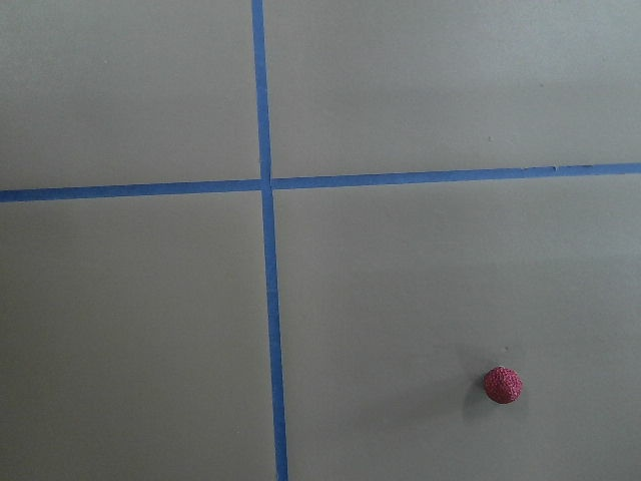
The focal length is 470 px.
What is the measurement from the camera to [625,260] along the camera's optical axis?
1.411ft

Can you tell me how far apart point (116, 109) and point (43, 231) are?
12.1 cm

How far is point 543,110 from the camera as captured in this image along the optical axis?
431mm

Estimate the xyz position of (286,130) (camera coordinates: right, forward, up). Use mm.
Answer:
(-30, 413, 100)

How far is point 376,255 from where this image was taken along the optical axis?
41.4cm

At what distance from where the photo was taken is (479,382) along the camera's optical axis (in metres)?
0.415

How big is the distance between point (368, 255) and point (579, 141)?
0.225 metres

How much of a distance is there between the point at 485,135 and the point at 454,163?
3.9 centimetres

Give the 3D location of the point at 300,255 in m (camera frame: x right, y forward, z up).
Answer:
(-0.018, 0.409, -0.010)

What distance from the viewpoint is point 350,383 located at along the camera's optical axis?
407mm

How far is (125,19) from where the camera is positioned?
40.7cm

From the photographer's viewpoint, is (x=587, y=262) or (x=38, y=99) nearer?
(x=38, y=99)

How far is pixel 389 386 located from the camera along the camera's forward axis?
40.9cm

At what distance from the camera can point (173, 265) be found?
401mm

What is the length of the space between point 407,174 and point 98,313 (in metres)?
0.293

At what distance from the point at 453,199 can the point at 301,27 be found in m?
0.206

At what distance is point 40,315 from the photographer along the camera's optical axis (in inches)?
15.40

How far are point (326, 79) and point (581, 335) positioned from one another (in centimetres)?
32.7

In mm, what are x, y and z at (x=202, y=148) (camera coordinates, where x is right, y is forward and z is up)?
(-103, 407, 82)

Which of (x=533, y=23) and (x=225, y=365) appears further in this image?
(x=533, y=23)

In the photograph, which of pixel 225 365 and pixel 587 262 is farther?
pixel 587 262
